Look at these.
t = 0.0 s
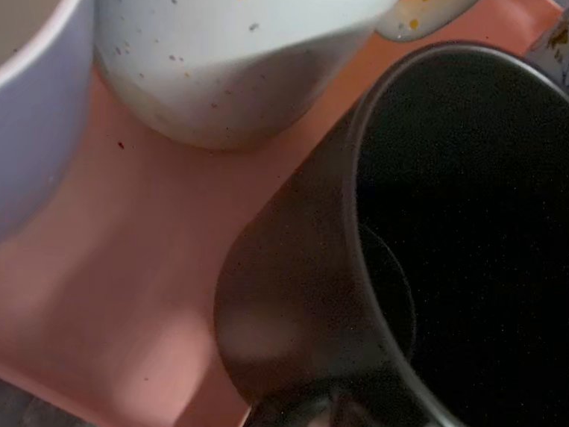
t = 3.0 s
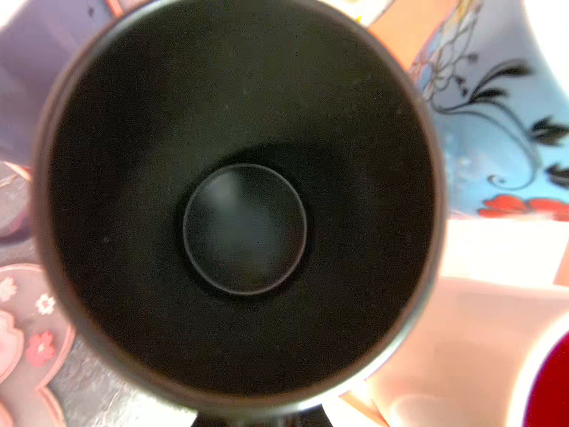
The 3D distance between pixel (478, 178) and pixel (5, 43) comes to 13.9 centimetres.
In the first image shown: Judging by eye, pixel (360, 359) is 8.8 centimetres from the camera.
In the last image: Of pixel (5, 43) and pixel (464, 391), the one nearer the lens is pixel (5, 43).
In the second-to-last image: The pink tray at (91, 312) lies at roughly 15.6 centimetres from the camera.
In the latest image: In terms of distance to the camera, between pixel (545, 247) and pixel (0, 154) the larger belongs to pixel (545, 247).
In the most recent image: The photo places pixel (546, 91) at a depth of 5.6 centimetres.
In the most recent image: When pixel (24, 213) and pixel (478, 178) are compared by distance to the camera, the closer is pixel (478, 178).
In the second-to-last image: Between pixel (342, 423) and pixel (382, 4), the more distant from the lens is pixel (382, 4).
